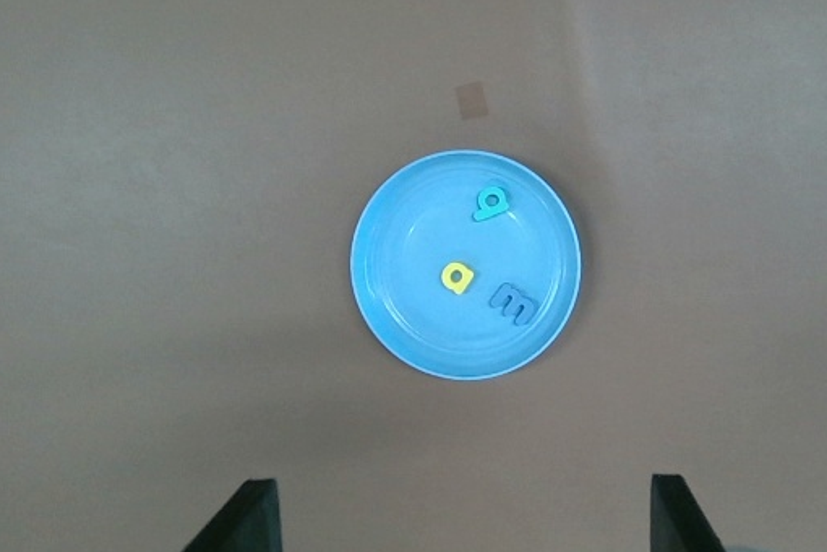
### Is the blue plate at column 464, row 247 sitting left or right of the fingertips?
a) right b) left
b) left

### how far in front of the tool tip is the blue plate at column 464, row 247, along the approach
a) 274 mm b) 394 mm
b) 394 mm

